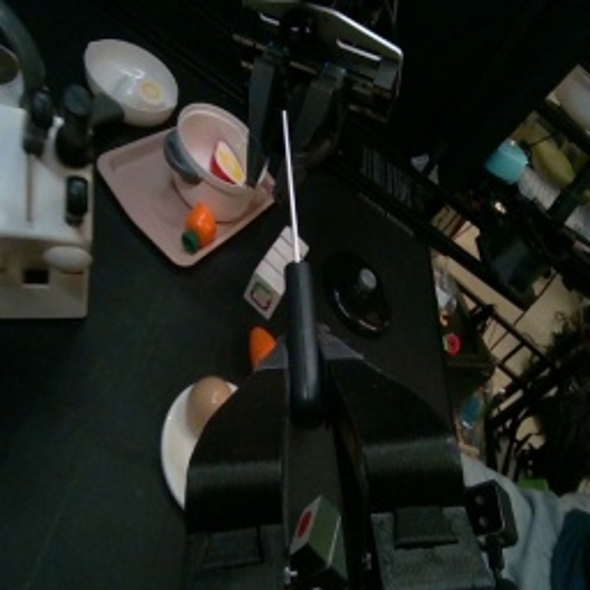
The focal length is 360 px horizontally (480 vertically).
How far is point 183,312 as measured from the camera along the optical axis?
0.37m

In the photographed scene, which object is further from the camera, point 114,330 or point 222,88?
point 222,88

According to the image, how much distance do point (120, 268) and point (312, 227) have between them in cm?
26.8

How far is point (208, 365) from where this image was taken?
14.08 inches

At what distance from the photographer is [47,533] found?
0.25 meters

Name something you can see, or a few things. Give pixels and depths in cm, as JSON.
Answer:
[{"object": "pink tray", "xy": [157, 192], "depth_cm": 42.9}]

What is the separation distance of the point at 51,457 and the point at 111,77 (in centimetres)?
36.0

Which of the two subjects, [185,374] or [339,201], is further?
[339,201]

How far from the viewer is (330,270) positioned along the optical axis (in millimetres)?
492

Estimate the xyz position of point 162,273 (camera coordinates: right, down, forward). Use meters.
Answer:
(-0.142, -0.020, 0.384)

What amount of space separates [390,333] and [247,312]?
0.687ft

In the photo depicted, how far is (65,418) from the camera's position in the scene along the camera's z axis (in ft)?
0.93

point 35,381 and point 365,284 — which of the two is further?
point 365,284

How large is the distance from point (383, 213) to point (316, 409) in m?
0.57

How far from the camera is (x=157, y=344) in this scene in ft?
1.13

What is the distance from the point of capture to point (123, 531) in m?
0.27

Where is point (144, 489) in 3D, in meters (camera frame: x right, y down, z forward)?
(-0.120, 0.114, 0.283)

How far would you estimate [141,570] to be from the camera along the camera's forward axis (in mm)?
259
